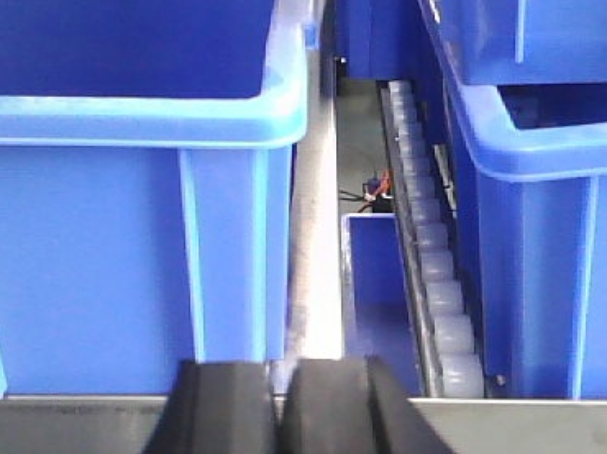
Check whether the surface at 212,59 lies at a greater depth than the surface at 419,33. Format: JSON
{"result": false}
what depth is the surface at 282,104 at
In inches, please. Format: JSON
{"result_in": 12.5}
Checking: how far is the surface at 66,407 from my camera right now in inches? Format: JSON
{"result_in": 15.5}
